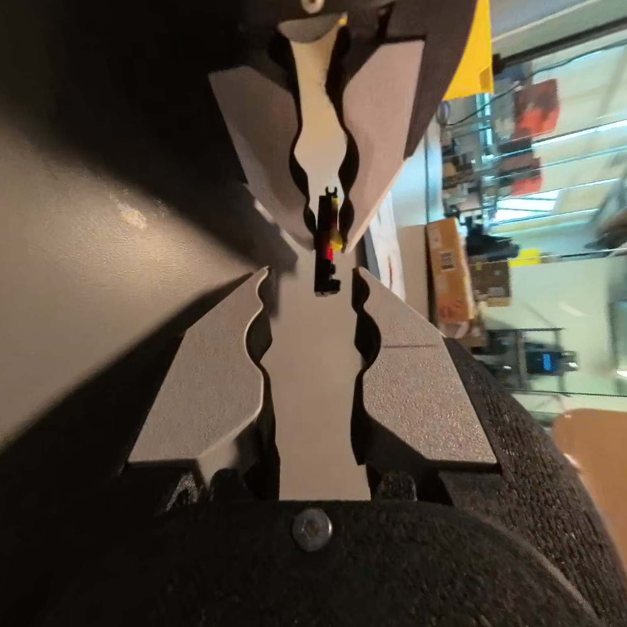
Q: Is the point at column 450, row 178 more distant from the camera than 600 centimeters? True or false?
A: false
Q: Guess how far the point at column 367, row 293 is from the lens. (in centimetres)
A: 11.4 centimeters
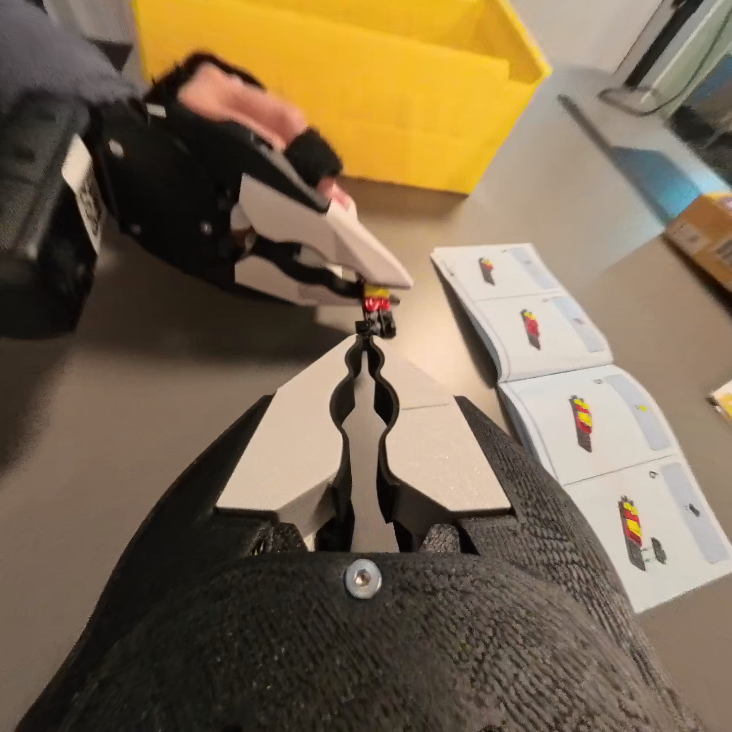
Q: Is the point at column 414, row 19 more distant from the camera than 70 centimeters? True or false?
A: false
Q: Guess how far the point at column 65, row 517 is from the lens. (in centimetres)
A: 14.3 centimeters
